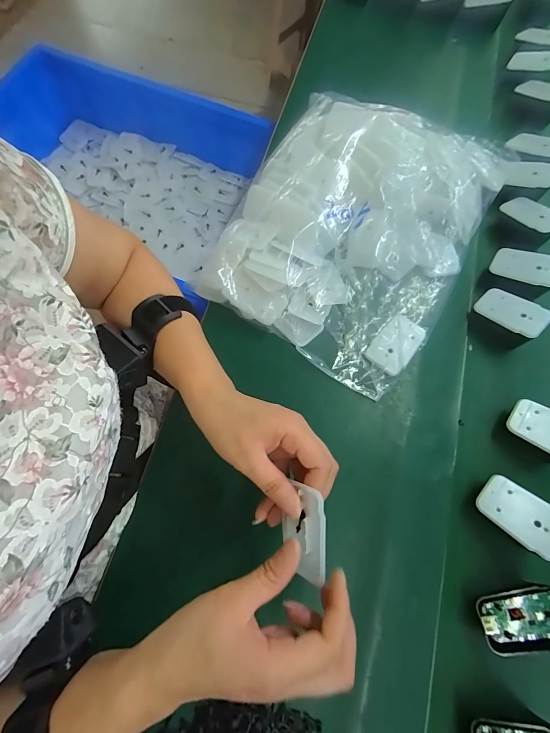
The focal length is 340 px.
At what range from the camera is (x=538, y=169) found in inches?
16.22

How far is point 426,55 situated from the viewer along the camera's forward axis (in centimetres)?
56.6

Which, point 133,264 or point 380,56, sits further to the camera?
point 380,56

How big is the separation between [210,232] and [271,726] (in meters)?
0.718

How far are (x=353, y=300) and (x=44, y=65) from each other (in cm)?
79.8

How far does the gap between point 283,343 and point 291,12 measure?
1.658 meters

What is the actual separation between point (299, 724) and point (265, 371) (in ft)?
0.997

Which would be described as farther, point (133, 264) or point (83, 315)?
point (133, 264)

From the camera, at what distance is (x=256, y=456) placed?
0.798 ft

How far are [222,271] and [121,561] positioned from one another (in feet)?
0.999

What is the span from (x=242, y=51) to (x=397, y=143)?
5.388 feet

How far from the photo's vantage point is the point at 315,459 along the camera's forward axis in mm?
244

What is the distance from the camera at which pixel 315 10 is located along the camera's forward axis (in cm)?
120.2

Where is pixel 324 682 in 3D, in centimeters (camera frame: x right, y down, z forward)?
(2.9, 18.6, 19.9)

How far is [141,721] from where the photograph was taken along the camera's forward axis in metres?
0.204

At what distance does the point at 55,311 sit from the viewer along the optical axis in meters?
0.202

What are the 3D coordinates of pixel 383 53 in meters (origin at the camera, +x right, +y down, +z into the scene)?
(0.193, -0.557, 0.604)

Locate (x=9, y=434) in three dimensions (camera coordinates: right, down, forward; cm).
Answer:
(-14.5, 3.7, 18.5)

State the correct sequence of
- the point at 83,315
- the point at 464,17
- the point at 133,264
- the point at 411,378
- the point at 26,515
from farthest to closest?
the point at 464,17 → the point at 411,378 → the point at 133,264 → the point at 83,315 → the point at 26,515

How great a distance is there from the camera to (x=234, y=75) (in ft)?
5.056

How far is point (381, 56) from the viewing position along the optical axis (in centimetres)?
60.9

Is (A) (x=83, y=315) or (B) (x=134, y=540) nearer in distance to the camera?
(A) (x=83, y=315)

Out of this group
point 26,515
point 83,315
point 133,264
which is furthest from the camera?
point 133,264
